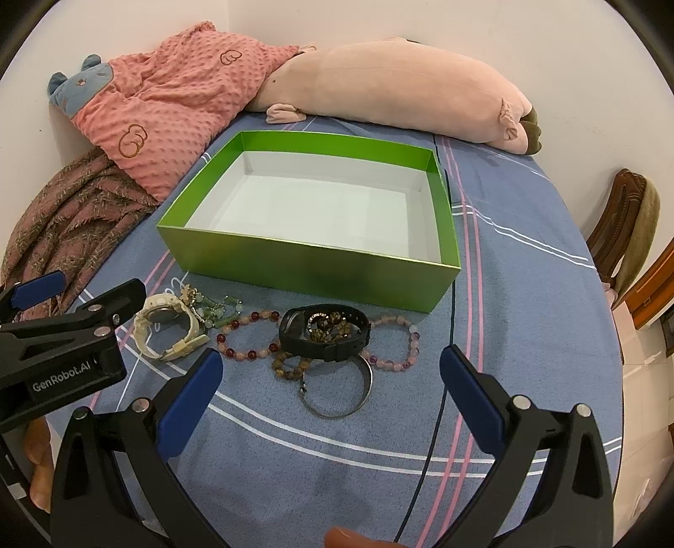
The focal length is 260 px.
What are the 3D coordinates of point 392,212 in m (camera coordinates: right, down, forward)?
(0.079, -0.083, 0.329)

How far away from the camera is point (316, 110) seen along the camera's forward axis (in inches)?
19.14

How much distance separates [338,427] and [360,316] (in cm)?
9.6

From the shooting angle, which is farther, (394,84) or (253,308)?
(394,84)

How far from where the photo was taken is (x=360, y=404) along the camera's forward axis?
0.631 ft

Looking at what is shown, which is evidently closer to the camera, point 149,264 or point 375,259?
point 375,259

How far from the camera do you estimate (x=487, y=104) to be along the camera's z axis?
0.382m

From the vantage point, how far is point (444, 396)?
19.6cm

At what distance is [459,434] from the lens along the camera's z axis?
6.85 inches

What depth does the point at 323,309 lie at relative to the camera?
0.227 meters

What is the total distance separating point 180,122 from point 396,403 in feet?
1.716

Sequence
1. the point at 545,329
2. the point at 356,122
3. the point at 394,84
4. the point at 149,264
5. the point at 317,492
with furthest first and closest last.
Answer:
the point at 356,122, the point at 394,84, the point at 149,264, the point at 545,329, the point at 317,492

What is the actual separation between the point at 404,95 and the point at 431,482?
0.595m

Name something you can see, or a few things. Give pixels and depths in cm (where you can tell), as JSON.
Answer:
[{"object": "wooden chair", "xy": [624, 228]}, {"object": "pink dotted pillow", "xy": [169, 97], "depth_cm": 33.1}, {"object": "cream watch", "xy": [169, 331], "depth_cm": 22.1}, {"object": "brown fringed scarf", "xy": [63, 211]}, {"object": "green box", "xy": [295, 270], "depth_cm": 22.4}, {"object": "red-and-pink bead bracelet", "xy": [249, 335]}]

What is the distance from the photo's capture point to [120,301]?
10.1 cm

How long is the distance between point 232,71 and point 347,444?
0.670 metres

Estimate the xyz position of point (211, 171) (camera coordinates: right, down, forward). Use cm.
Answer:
(-15.1, -13.0, 27.9)

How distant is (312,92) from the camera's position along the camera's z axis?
1.499ft
